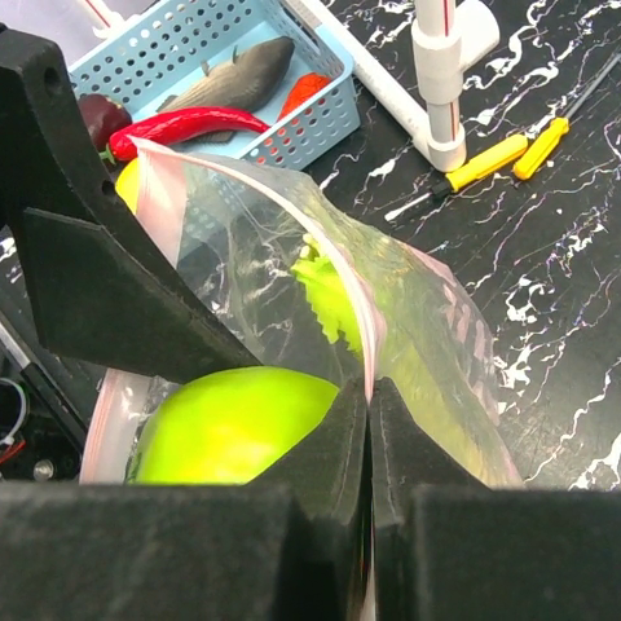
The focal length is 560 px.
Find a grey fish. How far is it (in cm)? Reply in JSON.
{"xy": [239, 84], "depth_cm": 55.4}
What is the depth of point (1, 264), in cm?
60.0
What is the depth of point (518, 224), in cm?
50.3
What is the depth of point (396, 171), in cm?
54.1
